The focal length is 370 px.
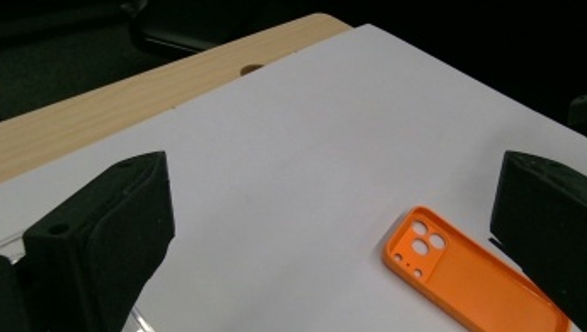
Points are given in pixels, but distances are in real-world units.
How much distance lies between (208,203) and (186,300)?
0.087 m

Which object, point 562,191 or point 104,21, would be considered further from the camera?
point 104,21

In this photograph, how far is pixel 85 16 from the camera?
1688 mm

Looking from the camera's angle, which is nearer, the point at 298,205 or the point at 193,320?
the point at 193,320

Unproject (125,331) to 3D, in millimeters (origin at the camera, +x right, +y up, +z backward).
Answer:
(-109, -107, -241)

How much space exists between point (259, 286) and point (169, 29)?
0.809 m

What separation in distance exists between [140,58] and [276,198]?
1426mm

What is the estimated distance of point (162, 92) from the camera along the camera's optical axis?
447mm

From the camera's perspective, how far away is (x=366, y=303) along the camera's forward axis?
28.1cm

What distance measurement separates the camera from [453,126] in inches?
18.29

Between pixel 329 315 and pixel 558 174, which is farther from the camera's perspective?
pixel 329 315

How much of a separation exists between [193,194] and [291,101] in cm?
17.7

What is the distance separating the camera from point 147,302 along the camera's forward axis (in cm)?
25.7

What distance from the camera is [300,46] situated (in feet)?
1.897

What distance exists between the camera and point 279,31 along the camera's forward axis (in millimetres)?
602

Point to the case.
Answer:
(478, 293)

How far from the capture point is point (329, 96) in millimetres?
464

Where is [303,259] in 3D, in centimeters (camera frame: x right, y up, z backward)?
(0.9, -7.6, -29.9)
